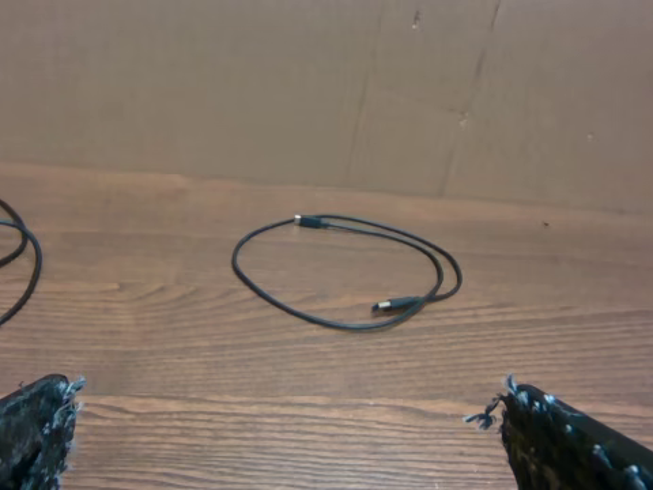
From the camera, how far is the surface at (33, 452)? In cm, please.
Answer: roughly 7.8 cm
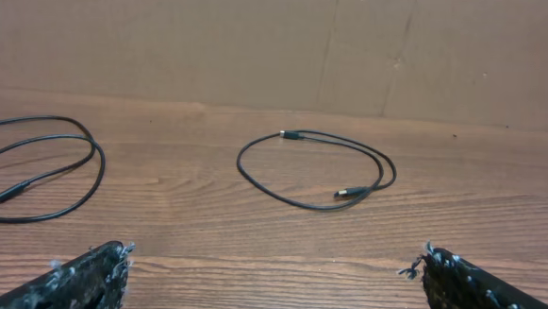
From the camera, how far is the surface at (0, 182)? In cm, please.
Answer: roughly 35.5 cm
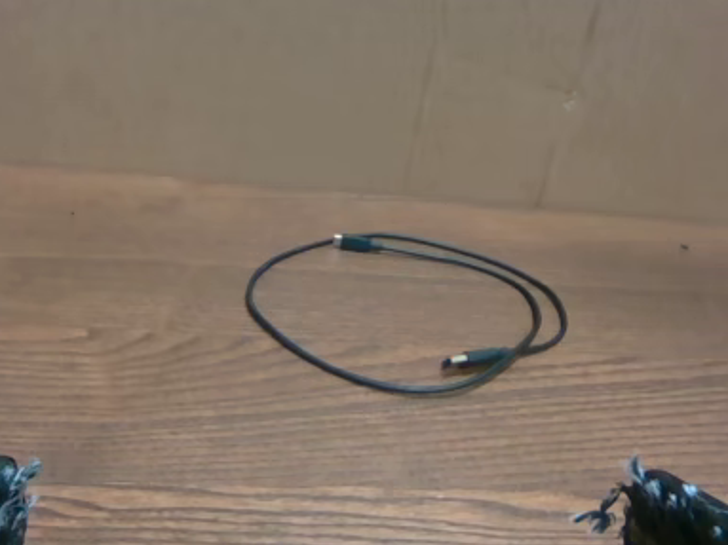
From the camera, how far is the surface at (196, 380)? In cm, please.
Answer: roughly 35.5 cm
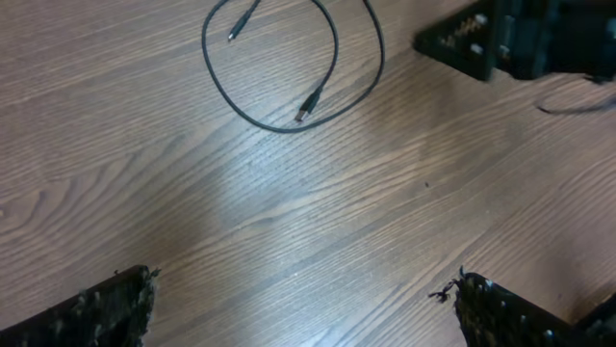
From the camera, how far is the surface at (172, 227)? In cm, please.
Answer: roughly 34.4 cm
